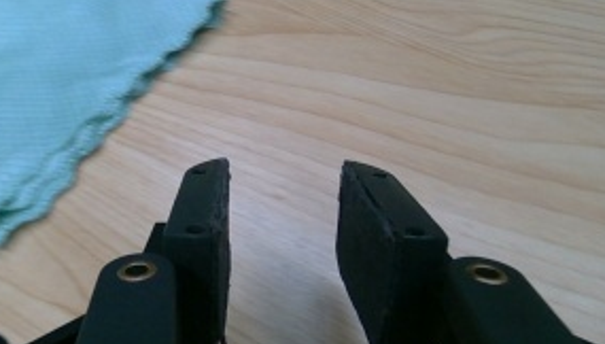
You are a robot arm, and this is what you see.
does the camera sit more than 9.1 inches from the surface at x=285, y=173
Nope
What's the camera's distance to the surface at x=126, y=102?
6.3 inches
Depth of the surface at x=189, y=105 from the viewer?
6.2 inches
Depth estimate for the surface at x=179, y=298, please.
2.7 inches
What's the distance from my viewpoint to the surface at x=247, y=249?
5.0 inches
Tell me the distance from the camera to the surface at x=298, y=136.
5.9 inches
